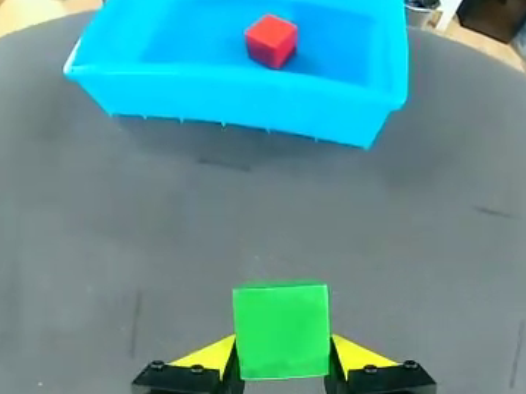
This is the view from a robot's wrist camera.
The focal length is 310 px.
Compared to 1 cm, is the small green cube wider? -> yes
